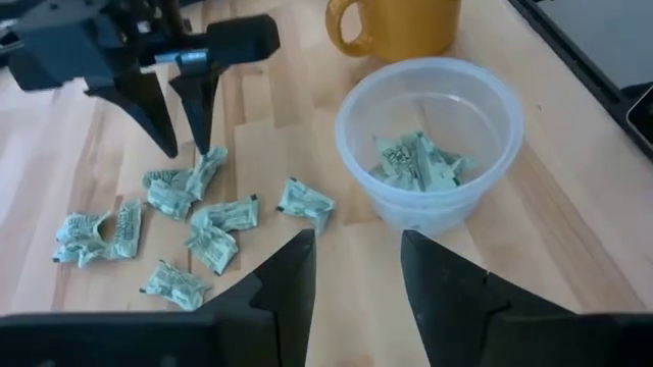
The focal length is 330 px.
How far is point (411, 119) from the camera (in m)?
0.253
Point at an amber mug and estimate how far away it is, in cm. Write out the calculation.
Location: (409, 27)
Opposite edges: (328, 31), (455, 31)
Apparent span = 455 - 328 = 127 px
Physical span ≈ 12.5 cm
Depth = focal length × physical span / apparent span = 330 × 12.5 / 127 = 32.5 cm
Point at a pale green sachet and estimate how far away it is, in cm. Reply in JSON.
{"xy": [176, 284], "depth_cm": 25.8}
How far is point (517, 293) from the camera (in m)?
0.065
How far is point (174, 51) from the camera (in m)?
0.238
